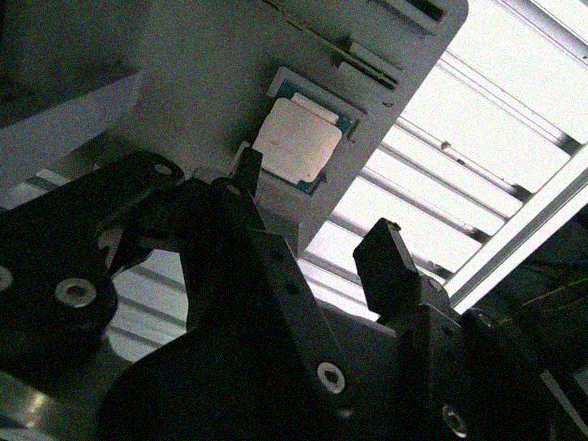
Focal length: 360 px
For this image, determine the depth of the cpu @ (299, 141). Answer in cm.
21.0
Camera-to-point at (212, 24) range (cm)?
19.4
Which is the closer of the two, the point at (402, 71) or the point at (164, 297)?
point at (402, 71)
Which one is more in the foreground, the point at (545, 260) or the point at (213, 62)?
point at (213, 62)
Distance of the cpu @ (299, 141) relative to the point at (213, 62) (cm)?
6.5
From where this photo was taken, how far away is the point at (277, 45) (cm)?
19.8
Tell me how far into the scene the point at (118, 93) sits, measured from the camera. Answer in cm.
19.0
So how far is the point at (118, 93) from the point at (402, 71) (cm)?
15.5
